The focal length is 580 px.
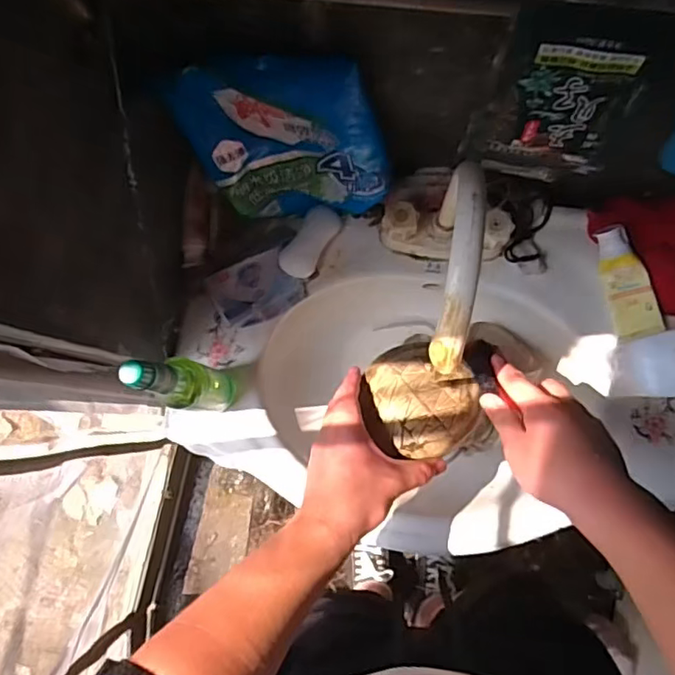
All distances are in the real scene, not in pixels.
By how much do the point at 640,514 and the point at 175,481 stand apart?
3.460 feet

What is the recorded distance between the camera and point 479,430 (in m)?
0.64

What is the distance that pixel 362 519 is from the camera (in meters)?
0.45

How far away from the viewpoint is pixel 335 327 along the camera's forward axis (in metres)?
0.73

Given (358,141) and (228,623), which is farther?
(358,141)

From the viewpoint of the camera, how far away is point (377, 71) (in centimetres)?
48.8

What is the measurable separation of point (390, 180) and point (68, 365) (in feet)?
1.28

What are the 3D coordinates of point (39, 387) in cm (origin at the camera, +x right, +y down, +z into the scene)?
(-32.3, 5.4, 63.5)

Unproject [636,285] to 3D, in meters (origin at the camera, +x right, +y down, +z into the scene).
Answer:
(0.317, -0.055, 0.618)

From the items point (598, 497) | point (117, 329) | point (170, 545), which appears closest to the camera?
point (598, 497)

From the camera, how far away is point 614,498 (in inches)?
16.42

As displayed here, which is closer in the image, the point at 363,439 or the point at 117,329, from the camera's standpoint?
the point at 363,439

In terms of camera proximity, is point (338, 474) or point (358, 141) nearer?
point (338, 474)

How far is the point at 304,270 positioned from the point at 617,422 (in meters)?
0.39

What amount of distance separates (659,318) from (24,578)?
1.52 m

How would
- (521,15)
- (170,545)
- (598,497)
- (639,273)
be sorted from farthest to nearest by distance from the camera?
(170,545) → (639,273) → (598,497) → (521,15)

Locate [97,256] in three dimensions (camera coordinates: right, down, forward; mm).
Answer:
(-196, -67, 479)

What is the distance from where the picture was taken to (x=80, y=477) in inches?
57.53

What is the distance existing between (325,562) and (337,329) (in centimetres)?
35.5

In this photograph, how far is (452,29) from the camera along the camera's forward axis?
0.43 m

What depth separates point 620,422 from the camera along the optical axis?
0.63 m

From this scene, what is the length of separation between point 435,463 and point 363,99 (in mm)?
322

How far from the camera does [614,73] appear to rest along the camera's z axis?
308 millimetres
